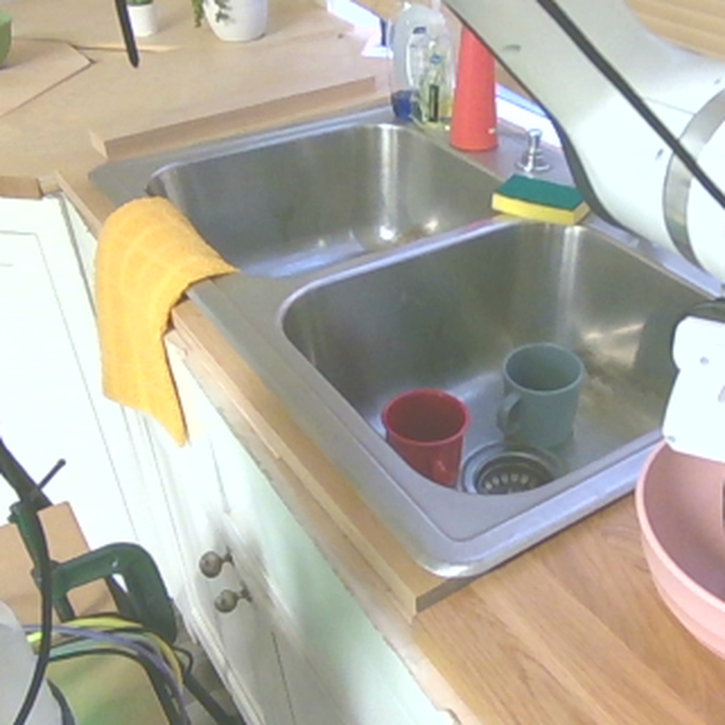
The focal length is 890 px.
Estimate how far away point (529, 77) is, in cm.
42.4
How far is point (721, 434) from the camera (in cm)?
51.6
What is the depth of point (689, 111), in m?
0.397
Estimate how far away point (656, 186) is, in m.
0.408
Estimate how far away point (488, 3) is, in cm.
38.4
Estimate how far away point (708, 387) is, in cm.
50.8
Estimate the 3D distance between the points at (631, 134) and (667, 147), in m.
0.031
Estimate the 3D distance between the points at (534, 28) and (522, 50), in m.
0.011
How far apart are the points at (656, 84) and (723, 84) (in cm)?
4.1
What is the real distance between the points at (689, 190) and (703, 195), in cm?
1.0
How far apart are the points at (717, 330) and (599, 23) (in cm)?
18.4
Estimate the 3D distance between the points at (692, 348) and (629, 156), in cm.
12.9
